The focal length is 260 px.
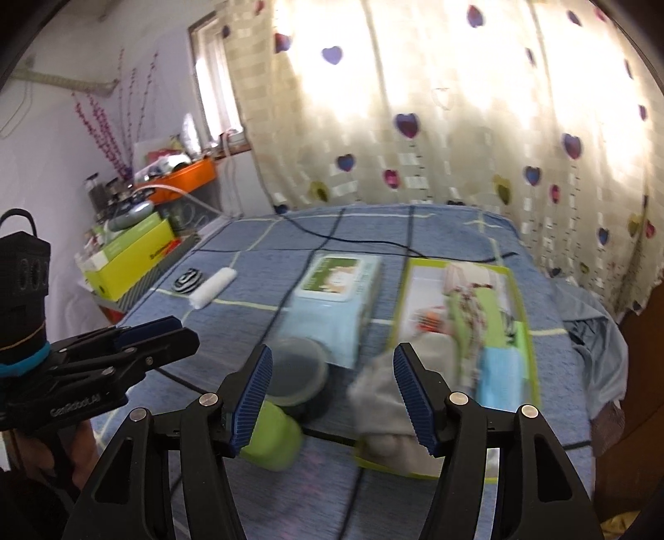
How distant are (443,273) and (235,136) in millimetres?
735

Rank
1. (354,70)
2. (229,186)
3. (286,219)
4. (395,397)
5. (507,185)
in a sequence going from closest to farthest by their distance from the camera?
(395,397) < (354,70) < (507,185) < (286,219) < (229,186)

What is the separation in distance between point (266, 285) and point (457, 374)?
321 millimetres

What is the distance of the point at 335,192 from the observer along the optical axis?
0.63m

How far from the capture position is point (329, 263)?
0.32 meters

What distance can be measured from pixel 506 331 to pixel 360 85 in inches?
22.11

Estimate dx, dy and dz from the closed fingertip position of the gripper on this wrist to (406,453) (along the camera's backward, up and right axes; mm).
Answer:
(-12, -81, 50)

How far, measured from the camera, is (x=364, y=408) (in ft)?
0.56

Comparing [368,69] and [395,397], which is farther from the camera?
[368,69]

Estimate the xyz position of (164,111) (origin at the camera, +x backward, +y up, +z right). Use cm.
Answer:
(-63.3, 63.8, -62.3)

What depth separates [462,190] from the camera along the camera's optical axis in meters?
0.52

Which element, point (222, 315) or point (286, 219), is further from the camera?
point (286, 219)

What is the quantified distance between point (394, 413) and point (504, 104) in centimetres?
59.7

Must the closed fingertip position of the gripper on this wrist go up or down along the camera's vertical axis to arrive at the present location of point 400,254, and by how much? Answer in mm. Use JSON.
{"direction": "up", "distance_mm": 86}

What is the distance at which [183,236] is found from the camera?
0.68 metres

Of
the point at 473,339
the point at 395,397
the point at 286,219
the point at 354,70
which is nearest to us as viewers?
the point at 395,397

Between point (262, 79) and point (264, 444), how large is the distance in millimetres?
654

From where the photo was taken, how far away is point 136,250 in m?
0.52

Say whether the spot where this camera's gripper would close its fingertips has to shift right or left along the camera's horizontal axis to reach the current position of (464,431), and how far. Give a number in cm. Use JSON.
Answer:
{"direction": "right", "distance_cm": 3.7}

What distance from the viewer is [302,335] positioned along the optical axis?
0.858 feet

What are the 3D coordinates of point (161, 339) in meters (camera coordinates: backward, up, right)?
(-0.130, -0.036, -0.105)

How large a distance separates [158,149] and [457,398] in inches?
37.85

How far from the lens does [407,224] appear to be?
512 millimetres

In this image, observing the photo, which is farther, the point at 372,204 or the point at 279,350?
the point at 372,204

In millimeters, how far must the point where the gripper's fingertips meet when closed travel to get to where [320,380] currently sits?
85

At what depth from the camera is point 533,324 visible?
251mm

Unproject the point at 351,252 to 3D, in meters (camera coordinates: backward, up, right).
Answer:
(-0.454, 0.053, 0.035)
